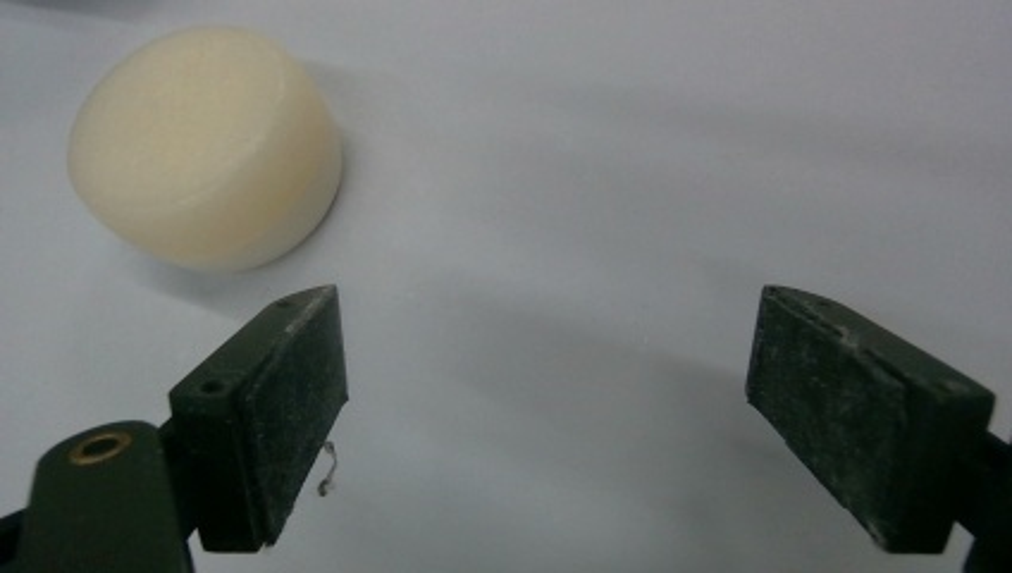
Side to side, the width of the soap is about 67 millimeters.
